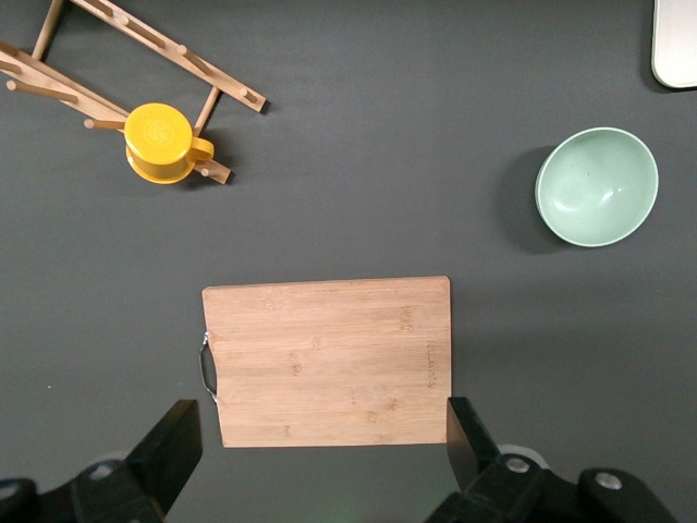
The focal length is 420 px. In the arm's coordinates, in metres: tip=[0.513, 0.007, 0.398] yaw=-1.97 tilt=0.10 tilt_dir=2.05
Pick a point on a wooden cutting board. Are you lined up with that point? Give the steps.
Wooden cutting board: pixel (325, 362)
Spot straight below the gripper: (363, 263)
Offset right in the picture ≈ -0.054 m
Offset up in the picture ≈ -0.137 m
Picture right, in the arm's axes = (cos(yaw), sin(yaw)) = (cos(-1.97), sin(-1.97)) = (-0.389, -0.921)
Picture up, in the arm's axes = (-sin(yaw), cos(yaw)) = (0.921, -0.389)
Move = offset right × picture right + offset up × picture up = -0.054 × (-0.389, -0.921) + (-0.137) × (0.921, -0.389) = (-0.105, 0.103) m
Target = tip + move = (0.513, 0.007) + (-0.105, 0.103) = (0.408, 0.110) m
Length of the move = √((-0.105)² + 0.103²) = 0.147 m
Lined up (within 0.02 m)? 0.147 ≥ 0.02, so no
